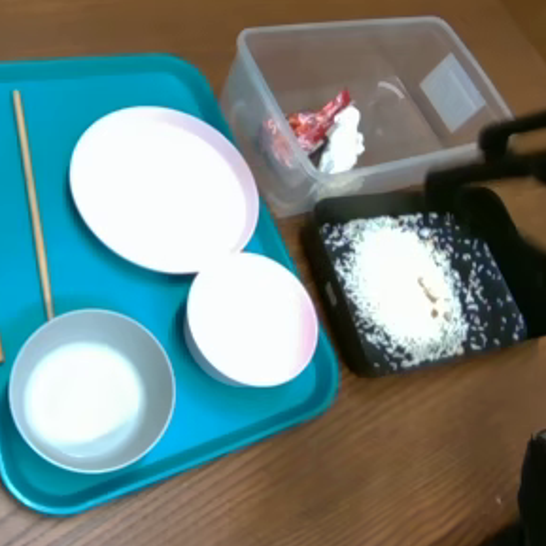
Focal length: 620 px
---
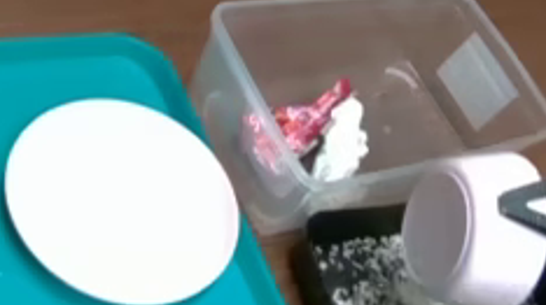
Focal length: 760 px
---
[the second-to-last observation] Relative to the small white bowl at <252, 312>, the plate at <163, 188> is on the left in the image.
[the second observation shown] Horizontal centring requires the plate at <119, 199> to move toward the right.
